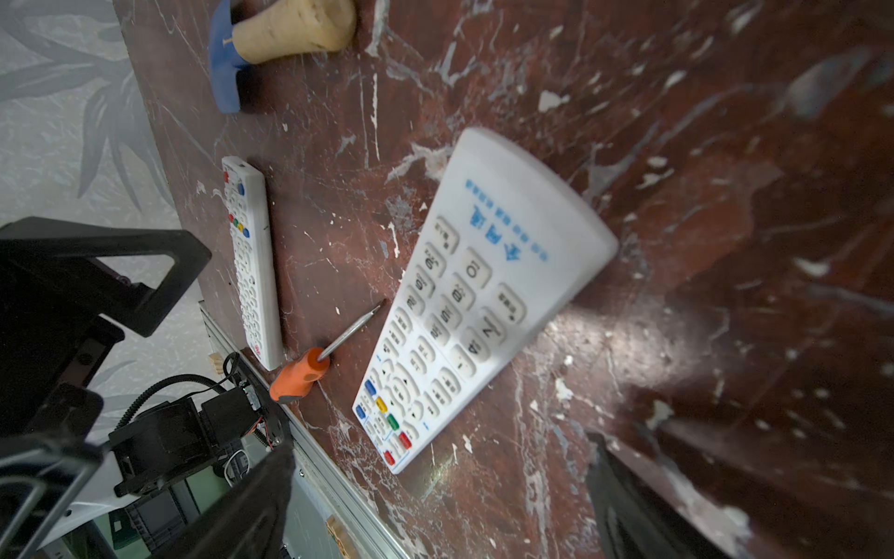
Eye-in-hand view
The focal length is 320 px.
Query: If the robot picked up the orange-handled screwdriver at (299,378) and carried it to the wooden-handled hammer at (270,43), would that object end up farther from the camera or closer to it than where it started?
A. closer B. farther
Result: A
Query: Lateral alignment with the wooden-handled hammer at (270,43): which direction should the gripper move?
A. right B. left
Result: B
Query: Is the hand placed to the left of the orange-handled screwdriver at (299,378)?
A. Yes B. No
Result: B
